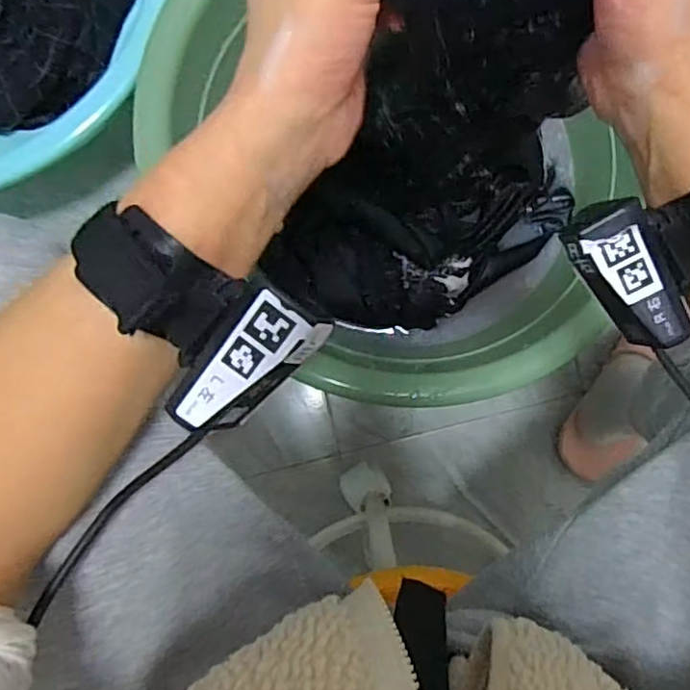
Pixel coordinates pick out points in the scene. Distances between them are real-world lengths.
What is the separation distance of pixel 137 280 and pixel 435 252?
482mm

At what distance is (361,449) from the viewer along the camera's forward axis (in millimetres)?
763

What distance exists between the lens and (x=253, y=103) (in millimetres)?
237

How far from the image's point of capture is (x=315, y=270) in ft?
2.248

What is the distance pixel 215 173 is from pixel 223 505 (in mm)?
205

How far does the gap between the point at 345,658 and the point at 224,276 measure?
0.153m

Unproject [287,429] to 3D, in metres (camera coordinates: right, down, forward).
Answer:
(-0.059, 0.099, 0.762)

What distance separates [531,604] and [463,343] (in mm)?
329

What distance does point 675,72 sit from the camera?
235 millimetres

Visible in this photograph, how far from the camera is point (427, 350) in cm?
70.2

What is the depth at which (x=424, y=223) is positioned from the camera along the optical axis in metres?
0.674

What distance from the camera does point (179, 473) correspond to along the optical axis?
0.352 meters

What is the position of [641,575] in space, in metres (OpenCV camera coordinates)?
(0.180, 0.139, 0.362)

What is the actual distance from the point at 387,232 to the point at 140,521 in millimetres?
430

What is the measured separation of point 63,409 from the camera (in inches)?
9.92

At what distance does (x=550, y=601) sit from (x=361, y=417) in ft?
1.237

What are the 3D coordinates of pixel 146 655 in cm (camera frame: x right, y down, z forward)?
(-9.6, 15.8, 34.2)

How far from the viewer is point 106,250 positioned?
24.6 centimetres
